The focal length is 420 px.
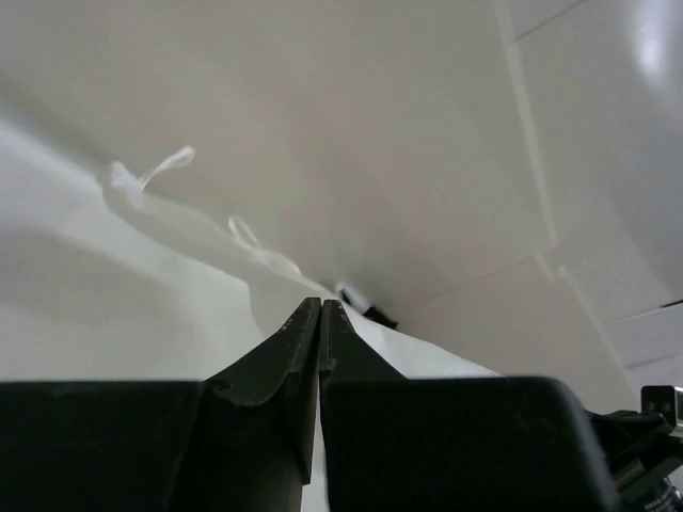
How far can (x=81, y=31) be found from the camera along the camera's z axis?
1.398 feet

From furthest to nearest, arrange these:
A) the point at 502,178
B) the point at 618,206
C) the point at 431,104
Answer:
the point at 618,206, the point at 502,178, the point at 431,104

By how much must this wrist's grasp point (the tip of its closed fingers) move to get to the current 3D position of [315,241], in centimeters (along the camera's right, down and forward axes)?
(-2.9, -5.5, 62.5)

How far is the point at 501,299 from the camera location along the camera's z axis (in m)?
0.936

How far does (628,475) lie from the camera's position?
1.079 feet

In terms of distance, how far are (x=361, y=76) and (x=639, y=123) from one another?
19.62 inches

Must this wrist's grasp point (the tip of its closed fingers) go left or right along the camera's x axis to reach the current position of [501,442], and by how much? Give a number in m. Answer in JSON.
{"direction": "right", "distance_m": 0.017}

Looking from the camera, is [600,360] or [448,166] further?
[600,360]

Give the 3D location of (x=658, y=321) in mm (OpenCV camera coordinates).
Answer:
(1135, 208, 1435)

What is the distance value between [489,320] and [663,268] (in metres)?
0.566

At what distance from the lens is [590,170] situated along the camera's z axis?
74.5 cm

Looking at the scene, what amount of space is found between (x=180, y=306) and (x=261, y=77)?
320 millimetres

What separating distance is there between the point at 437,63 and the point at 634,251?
808mm

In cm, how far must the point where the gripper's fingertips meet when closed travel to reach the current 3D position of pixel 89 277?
41.6

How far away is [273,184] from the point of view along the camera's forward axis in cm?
64.2

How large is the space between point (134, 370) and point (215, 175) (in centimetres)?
29.2

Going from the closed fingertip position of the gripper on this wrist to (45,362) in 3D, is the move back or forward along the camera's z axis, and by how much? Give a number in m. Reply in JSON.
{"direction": "forward", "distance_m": 0.237}

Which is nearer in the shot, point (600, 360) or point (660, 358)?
point (600, 360)

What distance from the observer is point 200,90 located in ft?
1.631

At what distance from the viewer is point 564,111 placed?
0.626 meters

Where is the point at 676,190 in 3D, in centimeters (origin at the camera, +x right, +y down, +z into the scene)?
(70.0, -14.7, 84.1)

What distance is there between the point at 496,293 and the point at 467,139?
44.3cm

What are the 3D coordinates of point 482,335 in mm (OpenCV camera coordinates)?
(332, 163, 923)

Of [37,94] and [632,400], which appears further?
[632,400]

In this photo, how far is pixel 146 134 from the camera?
1.761ft

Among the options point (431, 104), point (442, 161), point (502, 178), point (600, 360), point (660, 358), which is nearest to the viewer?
point (431, 104)

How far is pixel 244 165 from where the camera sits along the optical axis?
603 millimetres
